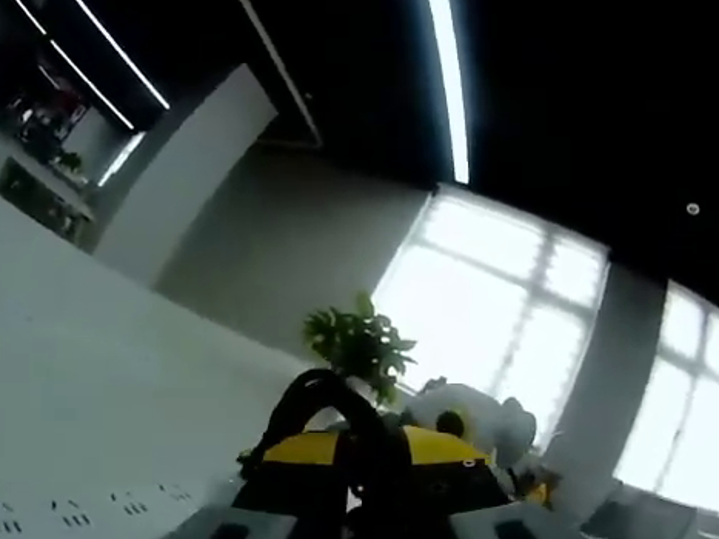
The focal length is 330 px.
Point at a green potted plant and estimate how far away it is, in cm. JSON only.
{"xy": [361, 345], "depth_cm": 95.3}
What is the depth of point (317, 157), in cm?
323.5
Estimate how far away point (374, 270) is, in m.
2.64
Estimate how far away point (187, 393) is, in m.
0.41
